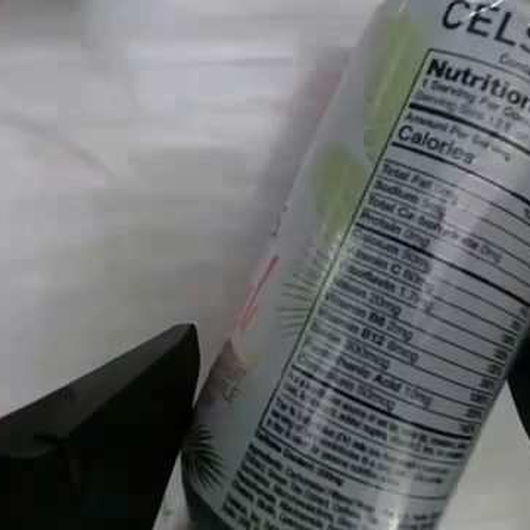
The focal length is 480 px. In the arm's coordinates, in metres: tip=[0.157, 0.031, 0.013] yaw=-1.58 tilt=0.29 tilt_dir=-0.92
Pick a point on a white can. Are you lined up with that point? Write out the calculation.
White can: at (435, 251)
Going straight down, the gripper lands at: (359, 345)
Gap right in the picture ~ 0.000 m
Gap up in the picture ~ 0.027 m
Picture right, in the arm's axes = (cos(yaw), sin(yaw)) = (cos(-1.58), sin(-1.58)) = (-0.009, -1.000)
Picture up, in the arm's axes = (-sin(yaw), cos(yaw)) = (1.000, -0.009)
Move = gap right * picture right + gap up * picture up = 0.000 * (-0.009, -1.000) + 0.027 * (1.000, -0.009) = (0.027, 0.000) m
Goal = tip + move = (0.157, 0.031) + (0.027, 0.000) = (0.184, 0.031) m
Distance to move = sqrt(0.027**2 + 0.000**2) = 0.027 m
Lined up (within 0.02 m)? 0.027 >= 0.02, so no
